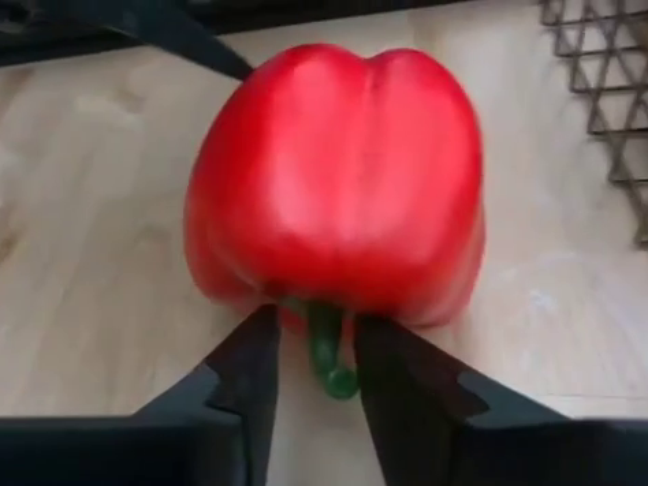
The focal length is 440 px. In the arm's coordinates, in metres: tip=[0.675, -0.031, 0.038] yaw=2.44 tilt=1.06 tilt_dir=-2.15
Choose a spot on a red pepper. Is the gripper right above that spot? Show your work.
Red pepper: at (335, 230)
Where the gripper would land: (321, 322)
Offset right in the picture ≈ 0.007 m
Offset up in the picture ≈ 0.006 m
Picture right, in the arm's axes = (cos(yaw), sin(yaw)) = (cos(2.44), sin(2.44)) = (-0.764, 0.645)
Picture up, in the arm's axes = (-sin(yaw), cos(yaw)) = (-0.645, -0.764)
Move = offset right × picture right + offset up × picture up = 0.007 × (-0.764, 0.645) + 0.006 × (-0.645, -0.764) = (-0.009, 0.000) m
New position = tip + move = (0.675, -0.031) + (-0.009, 0.000) = (0.666, -0.031) m
Length of the move = √((-0.009)² + 0.000²) = 0.009 m
Lined up (within 0.02 m)? 0.009 < 0.02, so yes
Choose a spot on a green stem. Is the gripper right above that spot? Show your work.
Green stem: at (338, 380)
Where the gripper would land: (321, 322)
Offset right in the picture ≈ 0.002 m
Offset up in the picture ≈ -0.014 m
Picture right, in the arm's axes = (cos(yaw), sin(yaw)) = (cos(2.44), sin(2.44)) = (-0.764, 0.645)
Picture up, in the arm's axes = (-sin(yaw), cos(yaw)) = (-0.645, -0.764)
Move = offset right × picture right + offset up × picture up = 0.002 × (-0.764, 0.645) + (-0.014) × (-0.645, -0.764) = (0.008, 0.012) m
New position = tip + move = (0.675, -0.031) + (0.008, 0.012) = (0.683, -0.019) m
Length of the move = √(0.008² + 0.012²) = 0.014 m
Lined up (within 0.02 m)? 0.014 < 0.02, so yes
